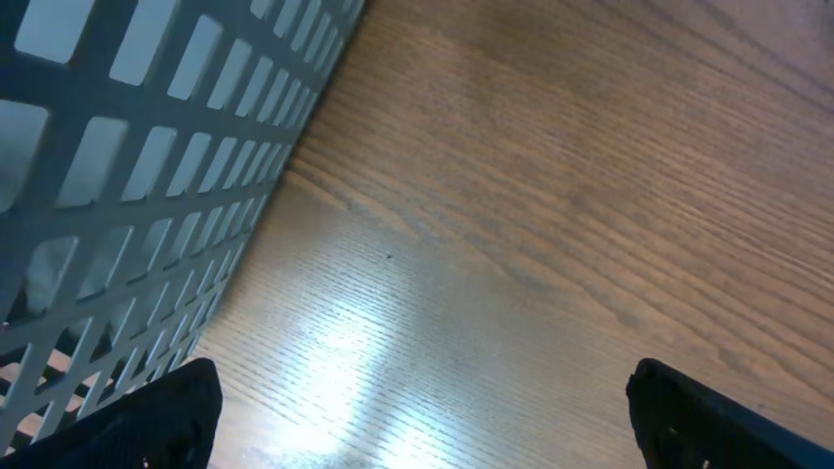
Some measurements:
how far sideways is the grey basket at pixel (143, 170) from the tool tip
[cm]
left 8.7
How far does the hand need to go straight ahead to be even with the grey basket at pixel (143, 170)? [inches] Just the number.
2.3
